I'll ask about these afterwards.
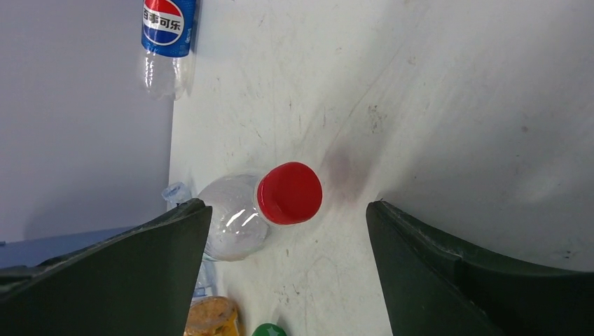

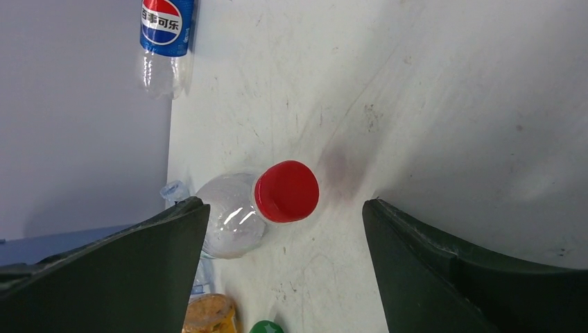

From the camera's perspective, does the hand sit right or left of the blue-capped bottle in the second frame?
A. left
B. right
B
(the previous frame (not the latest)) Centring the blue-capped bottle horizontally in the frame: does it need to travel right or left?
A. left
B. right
B
